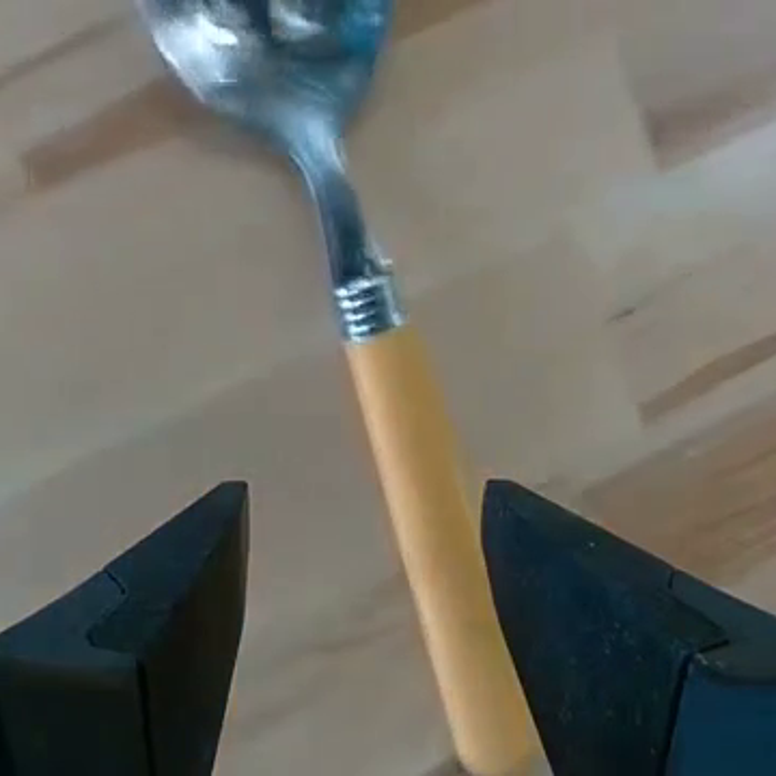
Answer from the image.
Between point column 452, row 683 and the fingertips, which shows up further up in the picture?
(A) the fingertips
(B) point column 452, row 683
A
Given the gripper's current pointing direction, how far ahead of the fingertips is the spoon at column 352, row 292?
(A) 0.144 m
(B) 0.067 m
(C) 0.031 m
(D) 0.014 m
C
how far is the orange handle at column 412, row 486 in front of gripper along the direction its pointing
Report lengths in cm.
2.3 cm.
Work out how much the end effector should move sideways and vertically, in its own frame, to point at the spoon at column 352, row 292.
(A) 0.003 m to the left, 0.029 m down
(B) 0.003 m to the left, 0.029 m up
B
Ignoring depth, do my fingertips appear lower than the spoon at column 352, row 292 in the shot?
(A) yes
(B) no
A
